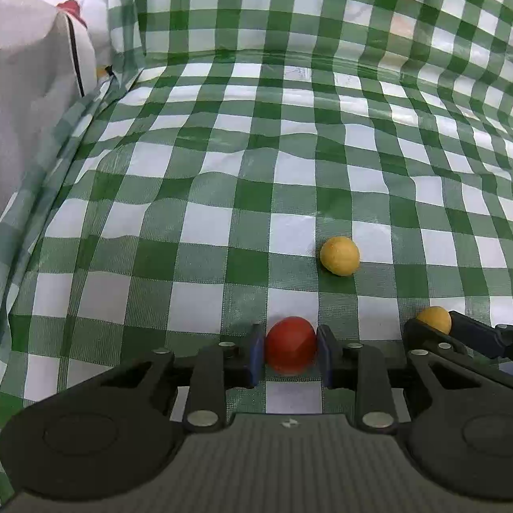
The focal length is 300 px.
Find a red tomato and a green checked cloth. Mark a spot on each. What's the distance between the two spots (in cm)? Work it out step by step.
Red tomato: at (290, 345), depth ~ 14.1 cm
Green checked cloth: at (448, 132), depth ~ 30.2 cm
Gap in the image plane ~ 27.3 cm
Depth gap = 30.2 - 14.1 = 16.1 cm
Distance = sqrt(gap in the image plane**2 + depth gap**2) = sqrt(27.3**2 + 16.1**2) = 31.7 cm
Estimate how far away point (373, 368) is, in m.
0.085
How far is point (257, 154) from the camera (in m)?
0.234
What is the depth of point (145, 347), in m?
0.157
